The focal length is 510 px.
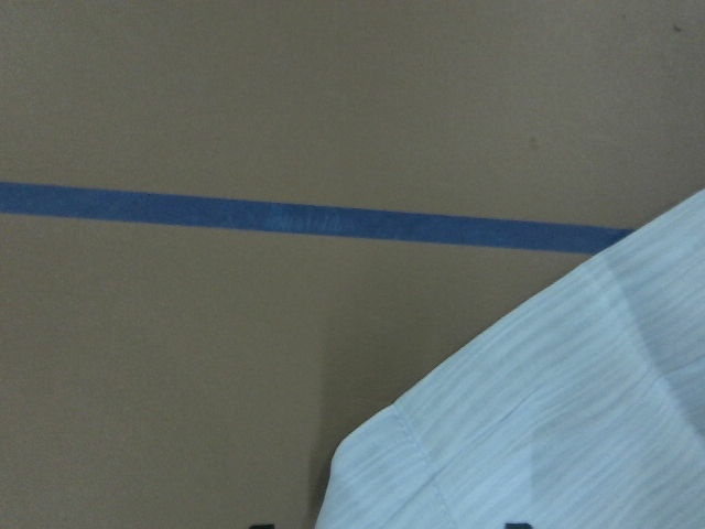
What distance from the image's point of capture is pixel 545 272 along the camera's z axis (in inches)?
6.97

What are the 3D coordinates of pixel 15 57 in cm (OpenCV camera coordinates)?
(-10.9, -6.8, 16.4)

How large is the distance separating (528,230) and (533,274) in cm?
1.5

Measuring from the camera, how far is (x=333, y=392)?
6.63 inches

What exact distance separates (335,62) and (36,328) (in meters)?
0.130

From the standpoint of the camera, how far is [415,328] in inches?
6.77

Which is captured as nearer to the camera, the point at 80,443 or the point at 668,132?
the point at 80,443

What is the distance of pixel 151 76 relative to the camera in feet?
0.550

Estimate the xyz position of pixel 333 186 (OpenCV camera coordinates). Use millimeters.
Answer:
(-7, -27, 171)

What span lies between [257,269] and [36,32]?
105mm

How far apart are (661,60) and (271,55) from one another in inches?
5.47

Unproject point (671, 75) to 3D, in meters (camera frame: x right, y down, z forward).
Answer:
(0.115, -0.069, 0.184)

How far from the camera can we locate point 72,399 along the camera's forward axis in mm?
161

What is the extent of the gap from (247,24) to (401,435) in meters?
0.145

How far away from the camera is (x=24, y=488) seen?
0.522 ft

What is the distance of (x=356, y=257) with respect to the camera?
0.561ft

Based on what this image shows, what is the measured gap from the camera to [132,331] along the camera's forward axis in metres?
0.164

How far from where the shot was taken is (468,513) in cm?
16.7

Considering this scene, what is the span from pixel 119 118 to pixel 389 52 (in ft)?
0.302
